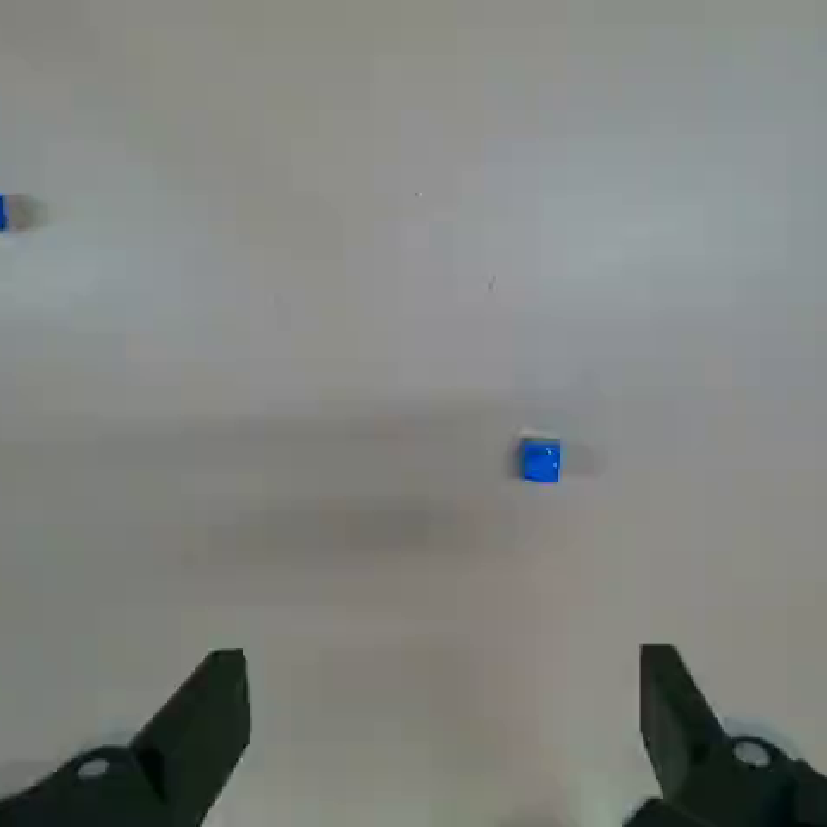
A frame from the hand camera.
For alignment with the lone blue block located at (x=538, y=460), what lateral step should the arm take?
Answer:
Right: 0.052 metres.
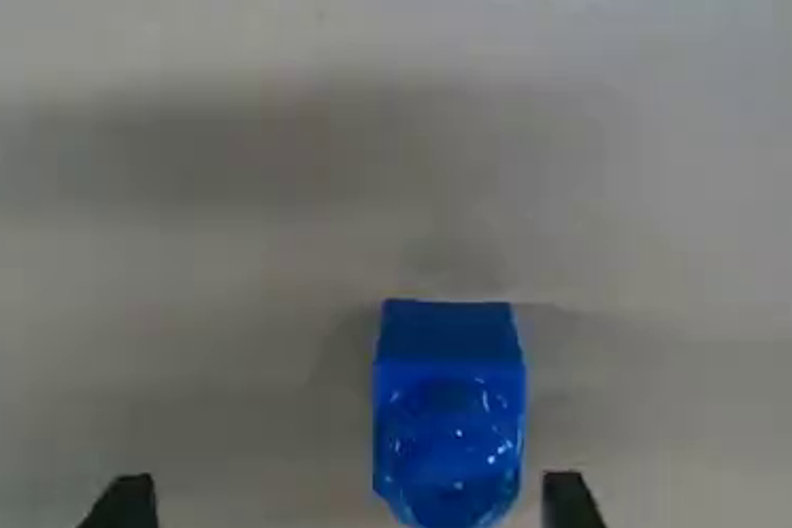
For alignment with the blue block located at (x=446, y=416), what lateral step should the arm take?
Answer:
Right: 0.017 metres.
